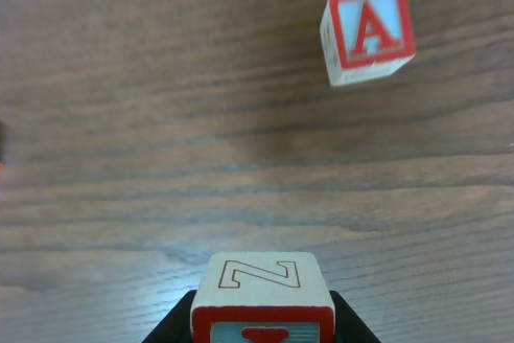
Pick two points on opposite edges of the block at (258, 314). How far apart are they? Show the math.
Physical size ≈ 3.0 cm
Opposite edges: (191, 314), (334, 314)
Size in the image = 334 − 191 = 143 px
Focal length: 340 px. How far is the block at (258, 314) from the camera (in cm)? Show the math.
Depth = focal length × physical size ÷ size in the image = 340 × 3.0 ÷ 143 = 7.1 cm
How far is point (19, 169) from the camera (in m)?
0.176
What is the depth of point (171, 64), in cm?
16.6
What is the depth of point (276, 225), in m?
0.171
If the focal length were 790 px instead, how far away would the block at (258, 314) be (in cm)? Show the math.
Depth = focal length × physical size ÷ size in the image = 790 × 3.0 ÷ 143 = 16.6 cm
